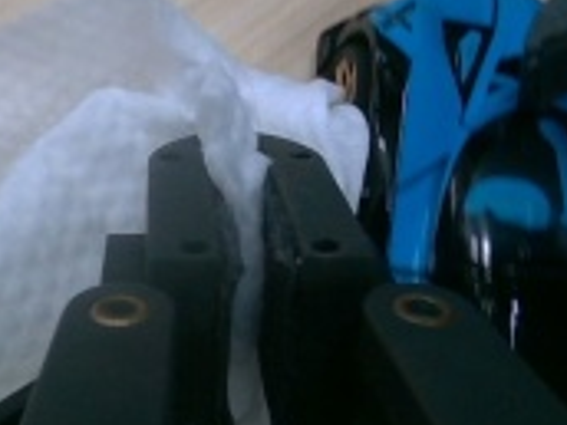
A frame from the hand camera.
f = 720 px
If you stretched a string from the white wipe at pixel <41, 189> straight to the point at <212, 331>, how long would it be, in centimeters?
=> 3.3
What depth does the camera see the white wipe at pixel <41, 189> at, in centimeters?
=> 9.4
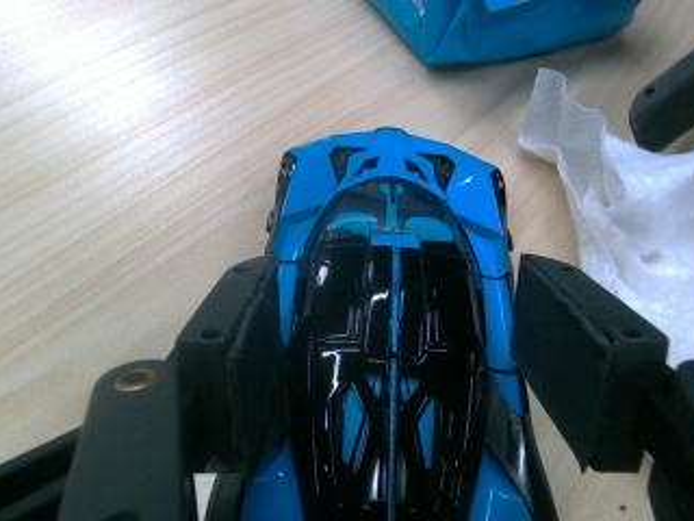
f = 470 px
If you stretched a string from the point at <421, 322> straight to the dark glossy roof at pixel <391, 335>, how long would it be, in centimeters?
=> 0.7
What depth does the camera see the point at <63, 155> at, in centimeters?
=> 16.9
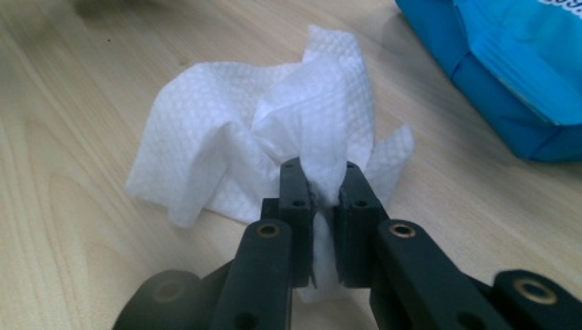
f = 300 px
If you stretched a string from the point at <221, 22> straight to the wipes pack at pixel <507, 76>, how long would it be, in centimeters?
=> 14.7
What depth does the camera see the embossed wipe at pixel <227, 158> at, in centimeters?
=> 9.8
